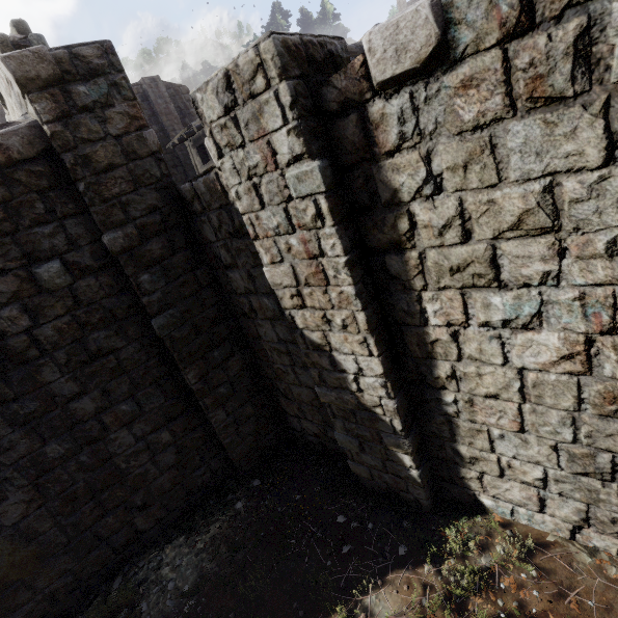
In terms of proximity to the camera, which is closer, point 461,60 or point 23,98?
point 461,60

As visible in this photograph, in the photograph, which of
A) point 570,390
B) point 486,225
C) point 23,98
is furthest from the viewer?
point 23,98

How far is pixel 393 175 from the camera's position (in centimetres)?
322

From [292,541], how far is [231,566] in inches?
42.4

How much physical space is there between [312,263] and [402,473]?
3.46 m

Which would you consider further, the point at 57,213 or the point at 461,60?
the point at 57,213

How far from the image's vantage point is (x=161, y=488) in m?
6.13

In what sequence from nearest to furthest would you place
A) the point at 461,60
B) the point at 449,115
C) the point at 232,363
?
the point at 461,60, the point at 449,115, the point at 232,363

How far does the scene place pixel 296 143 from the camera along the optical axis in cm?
318

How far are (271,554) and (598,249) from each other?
5949 mm

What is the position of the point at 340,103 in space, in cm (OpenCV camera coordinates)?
(29, -192, 317)

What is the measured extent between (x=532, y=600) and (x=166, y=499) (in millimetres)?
5840

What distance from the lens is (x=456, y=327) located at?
3655 mm

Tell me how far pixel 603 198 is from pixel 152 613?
762cm

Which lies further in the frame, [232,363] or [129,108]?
[232,363]

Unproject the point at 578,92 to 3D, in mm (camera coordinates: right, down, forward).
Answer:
(1797, -1438, 2273)

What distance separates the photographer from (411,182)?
10.4ft

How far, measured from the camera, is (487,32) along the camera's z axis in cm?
238

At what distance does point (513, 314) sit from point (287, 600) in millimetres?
4927

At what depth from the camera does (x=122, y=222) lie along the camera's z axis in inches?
196

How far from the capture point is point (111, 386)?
5.44m

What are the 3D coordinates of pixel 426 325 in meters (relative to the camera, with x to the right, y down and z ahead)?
(1.36, 0.20, 3.86)

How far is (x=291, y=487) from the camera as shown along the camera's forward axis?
6364 mm
